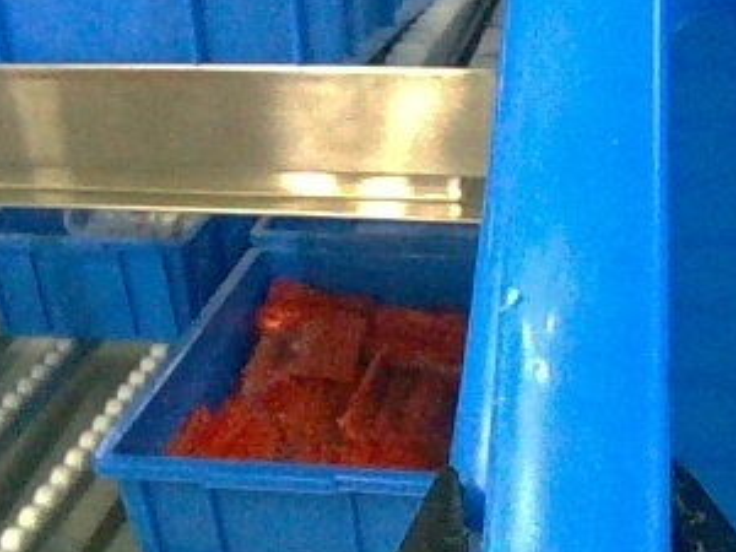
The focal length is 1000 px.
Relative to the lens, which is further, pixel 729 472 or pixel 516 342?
pixel 729 472

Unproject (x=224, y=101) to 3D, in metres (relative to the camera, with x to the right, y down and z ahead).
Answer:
(-0.088, -0.109, 0.637)

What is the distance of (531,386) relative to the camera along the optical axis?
85 millimetres

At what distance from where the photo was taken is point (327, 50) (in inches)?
25.15

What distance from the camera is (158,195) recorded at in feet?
2.239

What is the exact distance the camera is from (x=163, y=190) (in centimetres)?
67.9

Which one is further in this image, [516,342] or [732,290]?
[732,290]

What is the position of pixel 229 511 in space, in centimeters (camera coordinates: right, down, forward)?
(-12.9, 22.3, 95.3)

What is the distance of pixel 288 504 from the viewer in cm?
93.5

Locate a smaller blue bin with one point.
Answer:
(310, 462)

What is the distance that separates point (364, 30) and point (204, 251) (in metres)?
0.815

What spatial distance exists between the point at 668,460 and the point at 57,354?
1.445 meters

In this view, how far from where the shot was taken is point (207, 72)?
62.7 cm

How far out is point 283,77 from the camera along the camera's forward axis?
62.0 centimetres

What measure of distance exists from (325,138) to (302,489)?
40.0cm

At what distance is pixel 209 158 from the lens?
66.0 cm

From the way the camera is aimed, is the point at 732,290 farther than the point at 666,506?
Yes

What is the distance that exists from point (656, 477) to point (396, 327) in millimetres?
1180
